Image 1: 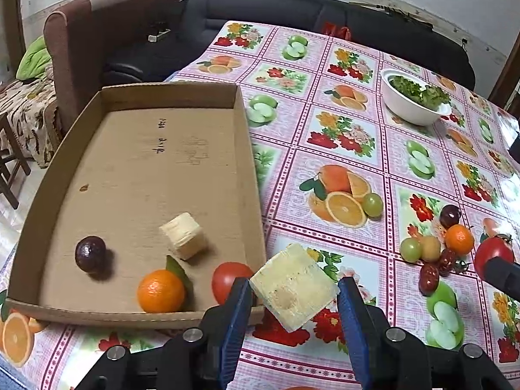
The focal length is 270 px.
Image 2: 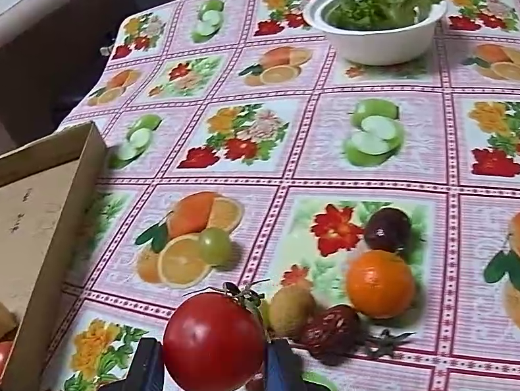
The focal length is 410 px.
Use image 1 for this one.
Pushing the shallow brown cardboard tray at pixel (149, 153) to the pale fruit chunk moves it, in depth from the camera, closer
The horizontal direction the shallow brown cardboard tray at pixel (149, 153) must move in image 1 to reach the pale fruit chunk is right.
